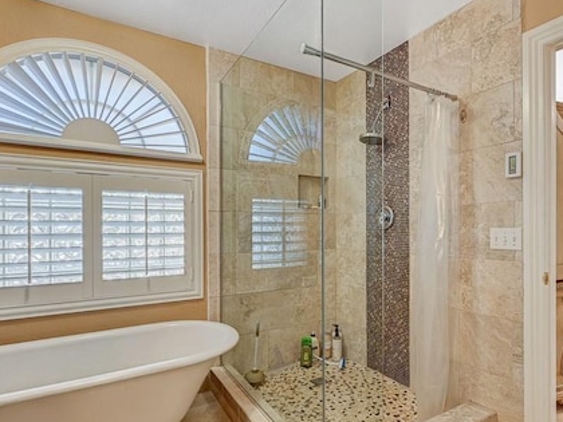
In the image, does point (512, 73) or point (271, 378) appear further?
point (271, 378)

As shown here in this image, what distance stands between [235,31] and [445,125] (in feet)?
5.24

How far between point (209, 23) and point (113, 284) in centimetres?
186

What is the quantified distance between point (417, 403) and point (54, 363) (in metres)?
2.12

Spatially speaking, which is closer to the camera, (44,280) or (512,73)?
(512,73)

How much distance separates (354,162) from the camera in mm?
2103

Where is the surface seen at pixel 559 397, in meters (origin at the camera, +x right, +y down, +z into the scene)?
(1.79, 1.20, 1.91)

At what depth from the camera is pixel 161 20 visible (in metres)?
2.40

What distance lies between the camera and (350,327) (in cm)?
217

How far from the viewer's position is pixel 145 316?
2386mm

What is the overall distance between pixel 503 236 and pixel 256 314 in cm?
165

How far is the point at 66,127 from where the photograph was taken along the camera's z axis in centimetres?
228

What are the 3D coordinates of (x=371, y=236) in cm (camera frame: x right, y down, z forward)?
(60, 17, 211)

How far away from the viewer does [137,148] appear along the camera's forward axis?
2401 millimetres

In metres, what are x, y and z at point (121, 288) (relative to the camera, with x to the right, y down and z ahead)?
(-1.04, 0.53, 2.32)

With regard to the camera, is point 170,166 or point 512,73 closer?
point 512,73

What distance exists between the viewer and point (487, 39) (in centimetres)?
182

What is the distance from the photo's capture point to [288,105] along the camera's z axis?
2.41 metres

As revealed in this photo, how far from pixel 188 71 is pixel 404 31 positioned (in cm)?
157

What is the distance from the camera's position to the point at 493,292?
171cm

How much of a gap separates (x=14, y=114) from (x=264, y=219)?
1.60 metres
